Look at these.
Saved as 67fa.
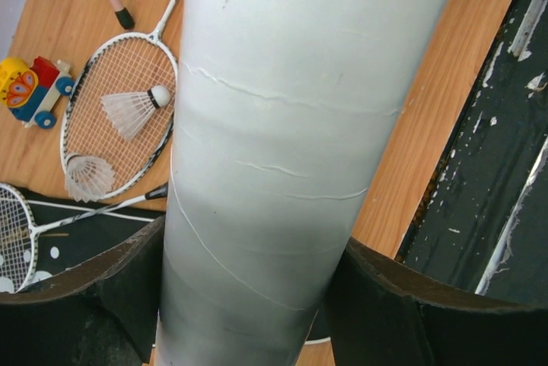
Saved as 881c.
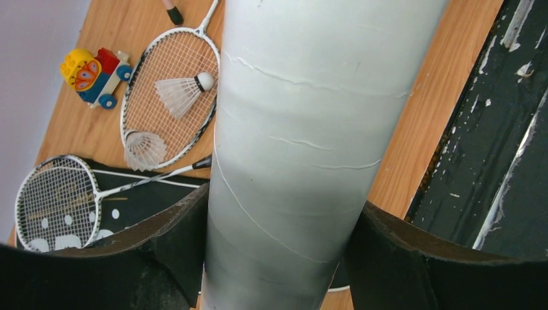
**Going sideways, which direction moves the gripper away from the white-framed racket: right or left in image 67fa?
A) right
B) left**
A) right

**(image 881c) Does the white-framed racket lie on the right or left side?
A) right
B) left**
B) left

